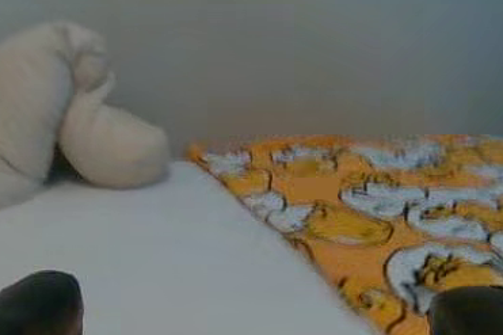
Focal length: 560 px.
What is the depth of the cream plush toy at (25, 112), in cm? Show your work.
Physical span ≈ 27.5 cm
Edges: (13, 36), (38, 190)
Span in pixels = √((38 − 13)² + (190 − 36)²) = 156 px
Distance = focal length × physical span / span in pixels = 560 × 27.5 / 156 = 98.7 cm
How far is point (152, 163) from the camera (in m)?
1.045
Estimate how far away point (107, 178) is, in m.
1.034
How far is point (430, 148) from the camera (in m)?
1.280
